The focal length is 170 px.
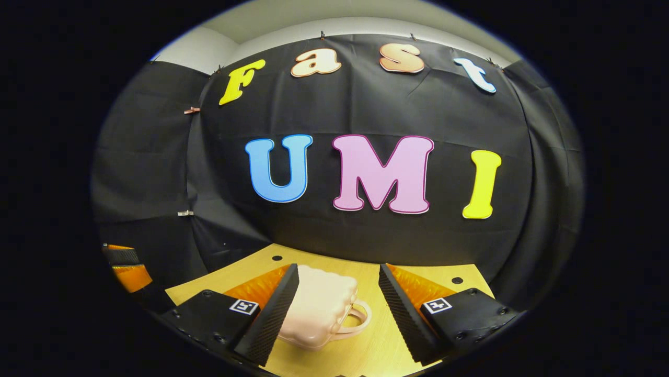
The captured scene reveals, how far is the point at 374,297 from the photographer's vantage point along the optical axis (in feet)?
1.593

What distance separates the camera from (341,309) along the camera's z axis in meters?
0.308

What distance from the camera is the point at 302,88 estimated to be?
56.6 centimetres

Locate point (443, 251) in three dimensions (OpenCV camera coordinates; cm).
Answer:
(46.0, 27.7, 56.3)

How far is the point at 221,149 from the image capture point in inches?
27.12

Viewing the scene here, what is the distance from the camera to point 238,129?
64.0 cm

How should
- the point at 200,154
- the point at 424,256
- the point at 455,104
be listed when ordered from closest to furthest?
the point at 455,104 < the point at 424,256 < the point at 200,154

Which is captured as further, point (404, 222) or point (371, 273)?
point (371, 273)

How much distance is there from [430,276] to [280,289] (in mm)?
735

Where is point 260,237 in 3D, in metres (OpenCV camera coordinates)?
(-0.425, 0.287, 0.853)

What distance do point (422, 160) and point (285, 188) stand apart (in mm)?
538

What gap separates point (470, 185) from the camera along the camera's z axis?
47.7cm

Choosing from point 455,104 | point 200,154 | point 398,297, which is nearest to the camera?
point 398,297

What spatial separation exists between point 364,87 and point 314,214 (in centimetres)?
60.8

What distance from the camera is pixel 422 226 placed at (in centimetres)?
56.7

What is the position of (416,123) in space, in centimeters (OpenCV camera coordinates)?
(28.9, -28.0, 49.7)

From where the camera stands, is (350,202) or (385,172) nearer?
(385,172)

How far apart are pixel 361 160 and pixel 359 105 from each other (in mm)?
238

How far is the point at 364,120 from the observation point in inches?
21.19

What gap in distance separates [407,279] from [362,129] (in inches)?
21.81

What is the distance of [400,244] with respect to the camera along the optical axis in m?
0.617

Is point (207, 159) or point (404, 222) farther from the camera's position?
point (207, 159)

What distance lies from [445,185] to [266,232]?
87.2cm
